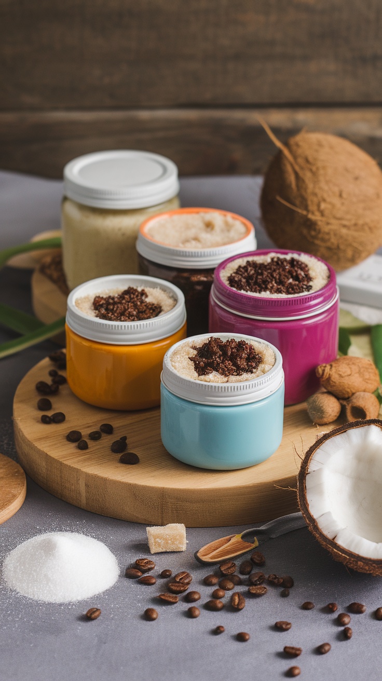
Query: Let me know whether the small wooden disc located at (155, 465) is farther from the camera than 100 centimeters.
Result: No.
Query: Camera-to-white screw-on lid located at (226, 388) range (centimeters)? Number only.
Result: 67.6
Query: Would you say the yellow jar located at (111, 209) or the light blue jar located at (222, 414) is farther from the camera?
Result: yellow jar
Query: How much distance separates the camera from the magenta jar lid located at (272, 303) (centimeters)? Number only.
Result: 73.4
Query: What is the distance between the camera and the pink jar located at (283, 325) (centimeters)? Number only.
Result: 74.0
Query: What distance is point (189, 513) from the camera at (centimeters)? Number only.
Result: 69.3
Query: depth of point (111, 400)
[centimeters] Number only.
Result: 75.3
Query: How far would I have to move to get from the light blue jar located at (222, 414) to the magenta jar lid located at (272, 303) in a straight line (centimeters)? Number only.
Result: 9.2
